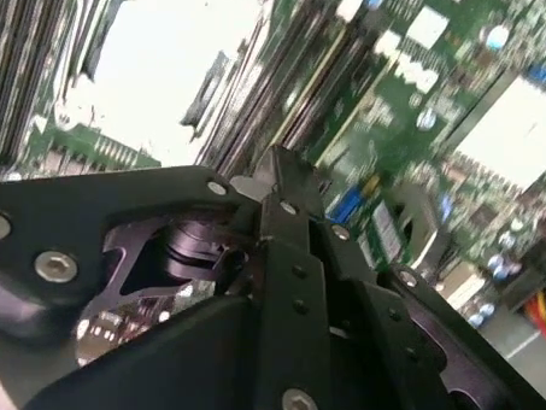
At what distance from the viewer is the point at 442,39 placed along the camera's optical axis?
0.672 ft

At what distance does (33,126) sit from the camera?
0.734 ft

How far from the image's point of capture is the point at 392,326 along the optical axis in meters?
0.092

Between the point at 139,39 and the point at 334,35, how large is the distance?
0.268 ft

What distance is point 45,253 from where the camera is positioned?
0.071 m

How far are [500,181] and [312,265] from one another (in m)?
0.176

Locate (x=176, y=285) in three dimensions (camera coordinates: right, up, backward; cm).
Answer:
(-2.1, -1.8, -10.4)

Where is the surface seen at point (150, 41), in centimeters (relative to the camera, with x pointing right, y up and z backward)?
(-5.2, 6.8, -19.6)

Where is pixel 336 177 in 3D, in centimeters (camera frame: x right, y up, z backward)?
(3.2, 1.4, -24.1)

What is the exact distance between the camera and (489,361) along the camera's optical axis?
0.103m

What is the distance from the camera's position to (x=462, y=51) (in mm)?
208

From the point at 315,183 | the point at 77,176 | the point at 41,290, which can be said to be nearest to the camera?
the point at 41,290

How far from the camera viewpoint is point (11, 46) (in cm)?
19.9

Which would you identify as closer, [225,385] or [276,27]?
[225,385]

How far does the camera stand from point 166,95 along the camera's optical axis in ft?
0.689

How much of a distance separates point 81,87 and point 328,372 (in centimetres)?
18.3

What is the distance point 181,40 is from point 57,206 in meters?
0.135

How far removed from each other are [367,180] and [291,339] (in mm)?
174

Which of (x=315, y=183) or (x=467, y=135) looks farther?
(x=467, y=135)

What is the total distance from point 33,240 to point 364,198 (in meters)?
0.181

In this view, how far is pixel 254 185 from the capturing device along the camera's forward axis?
13.6cm

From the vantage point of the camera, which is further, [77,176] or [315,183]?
[315,183]

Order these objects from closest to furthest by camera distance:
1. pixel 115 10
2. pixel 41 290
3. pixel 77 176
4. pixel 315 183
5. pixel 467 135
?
pixel 41 290, pixel 77 176, pixel 315 183, pixel 115 10, pixel 467 135
